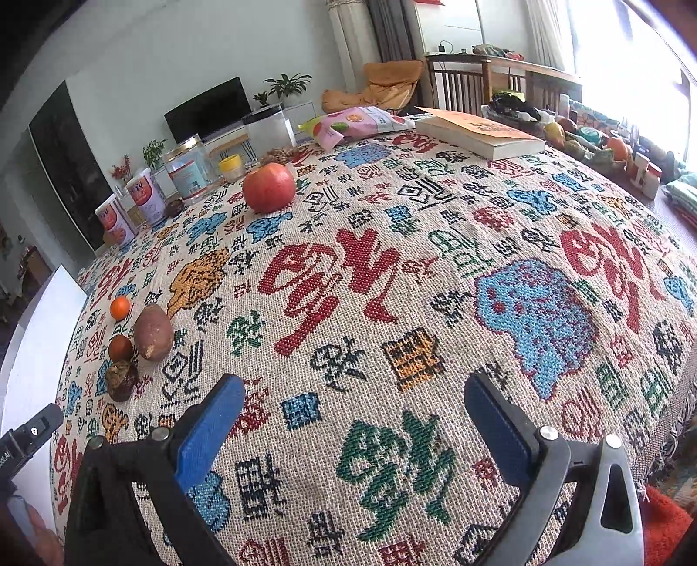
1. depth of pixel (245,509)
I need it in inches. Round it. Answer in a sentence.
Pixel (245,509) lies at roughly 4in from the camera.
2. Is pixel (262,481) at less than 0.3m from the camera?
yes
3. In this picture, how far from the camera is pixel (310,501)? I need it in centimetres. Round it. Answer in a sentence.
Along the camera's viewing axis, pixel (310,501) is 11cm out.
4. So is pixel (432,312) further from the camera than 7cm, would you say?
yes
